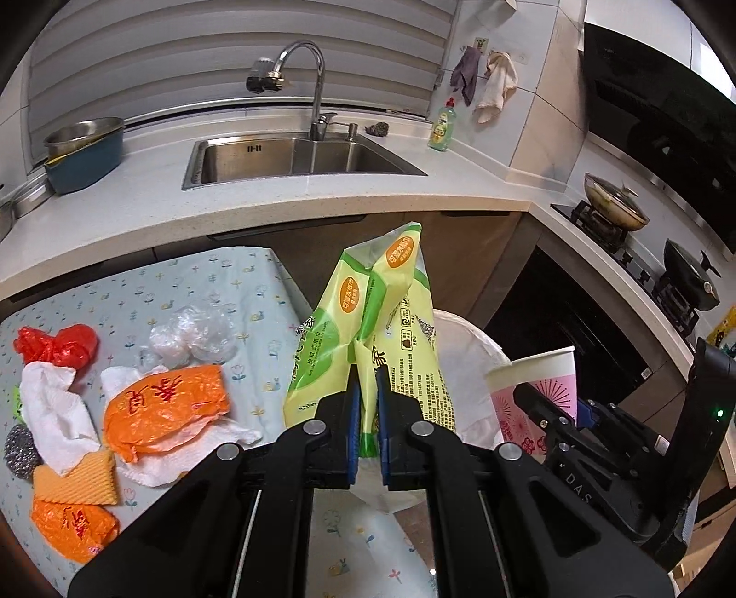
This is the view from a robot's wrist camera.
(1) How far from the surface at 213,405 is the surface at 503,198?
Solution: around 31.7 in
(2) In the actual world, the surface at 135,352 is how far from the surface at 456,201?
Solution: around 26.8 in
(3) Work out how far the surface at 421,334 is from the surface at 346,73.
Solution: around 42.0 in
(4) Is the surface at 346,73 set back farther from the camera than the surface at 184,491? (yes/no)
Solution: yes
